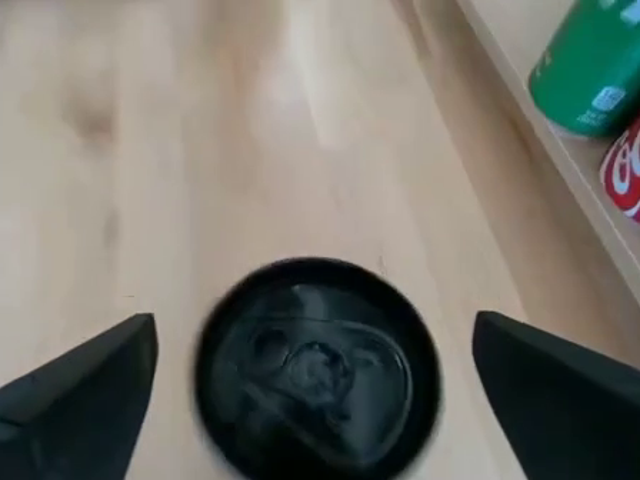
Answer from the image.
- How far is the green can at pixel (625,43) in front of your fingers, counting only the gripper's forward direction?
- 14.0 centimetres
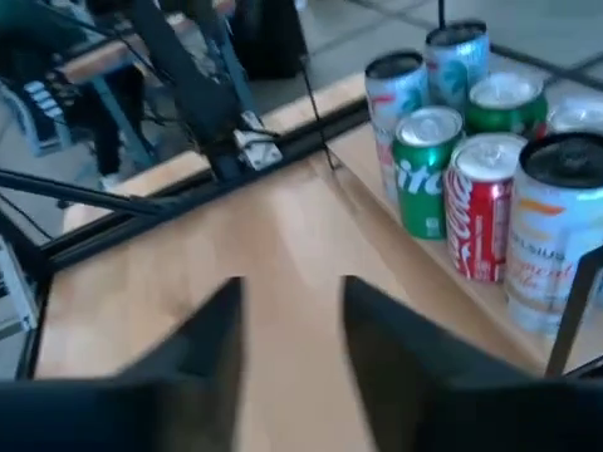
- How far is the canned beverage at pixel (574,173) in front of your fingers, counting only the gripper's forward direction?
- 13.0 centimetres
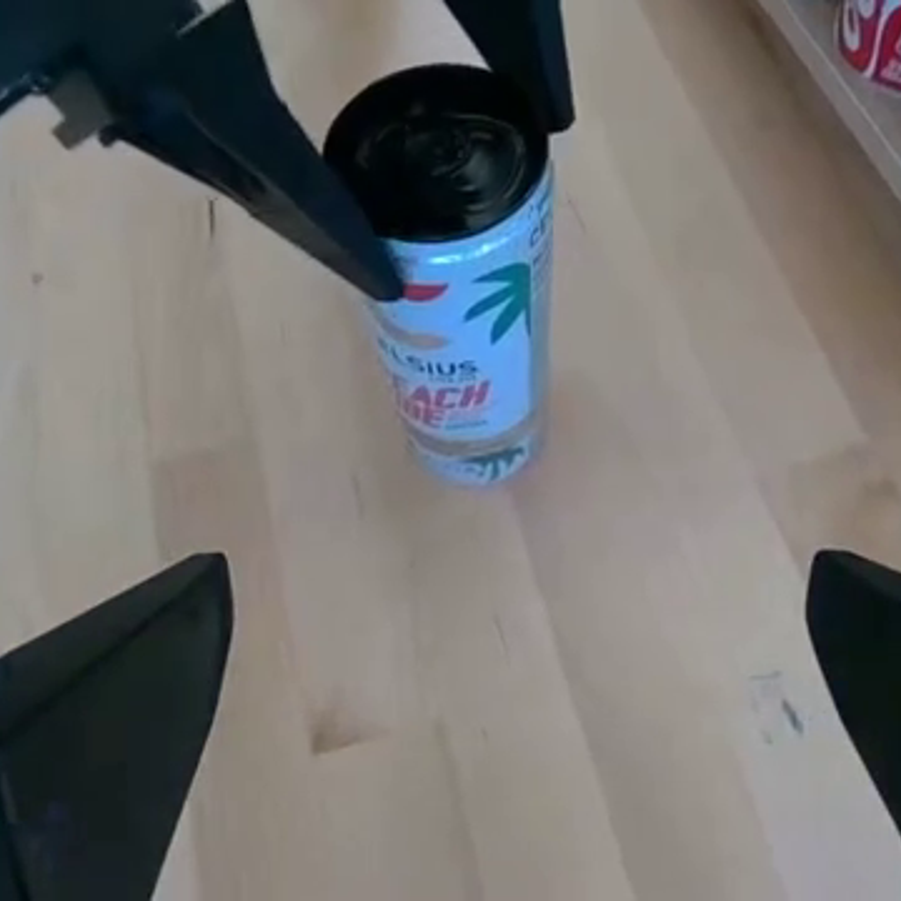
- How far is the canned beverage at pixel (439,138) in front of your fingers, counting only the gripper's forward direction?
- 11.6 centimetres
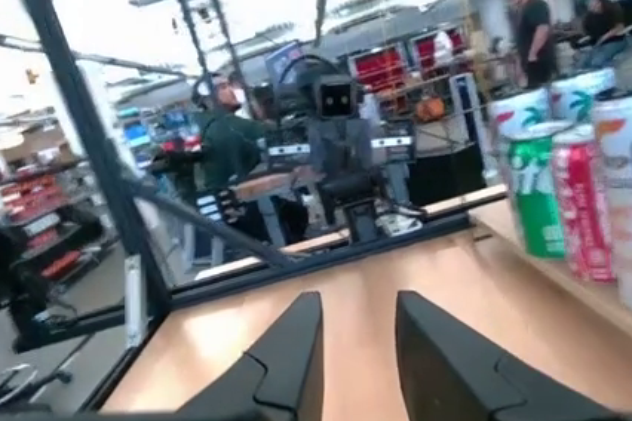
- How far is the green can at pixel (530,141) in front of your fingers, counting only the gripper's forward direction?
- 32.7 centimetres
